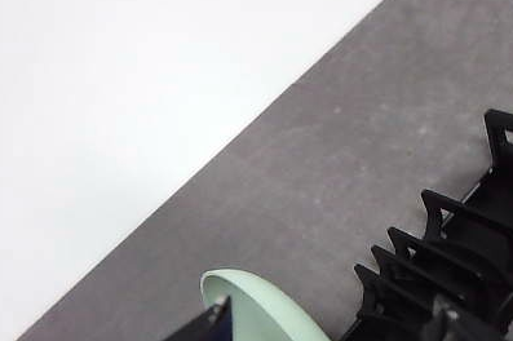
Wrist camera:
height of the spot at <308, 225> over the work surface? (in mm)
0 mm
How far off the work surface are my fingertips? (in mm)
360 mm
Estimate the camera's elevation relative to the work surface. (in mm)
461 mm
